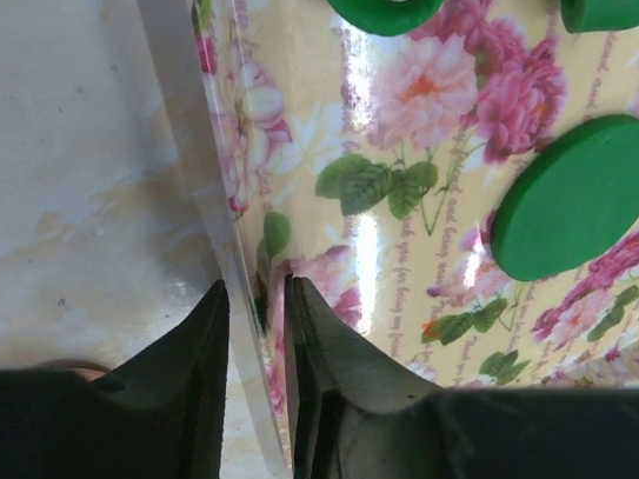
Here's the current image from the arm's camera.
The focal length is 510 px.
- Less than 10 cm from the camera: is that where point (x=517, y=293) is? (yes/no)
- No
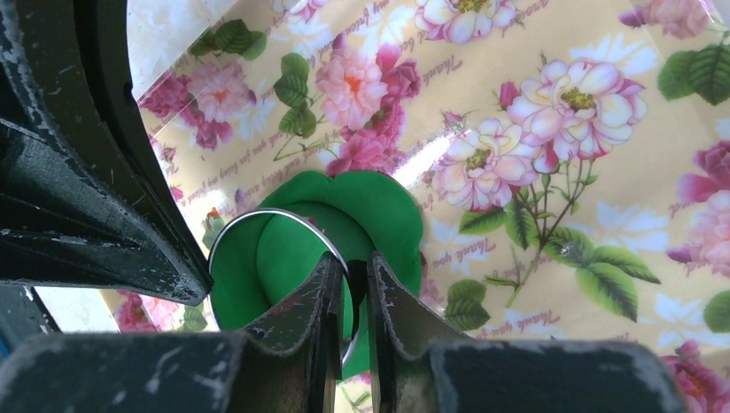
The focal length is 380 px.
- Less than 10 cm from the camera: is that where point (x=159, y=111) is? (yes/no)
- No
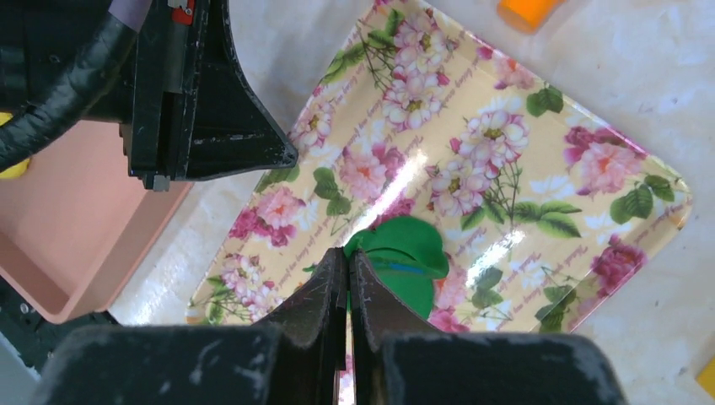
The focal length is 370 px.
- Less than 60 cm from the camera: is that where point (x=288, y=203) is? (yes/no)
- Yes
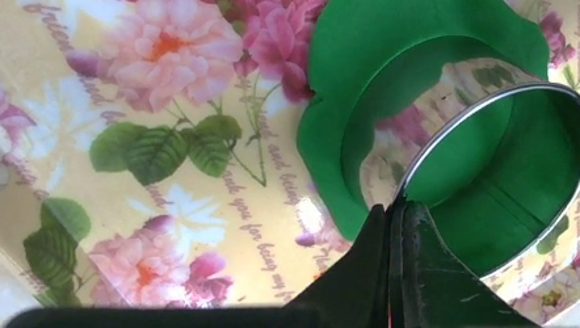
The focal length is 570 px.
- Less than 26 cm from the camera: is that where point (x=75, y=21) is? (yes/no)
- Yes
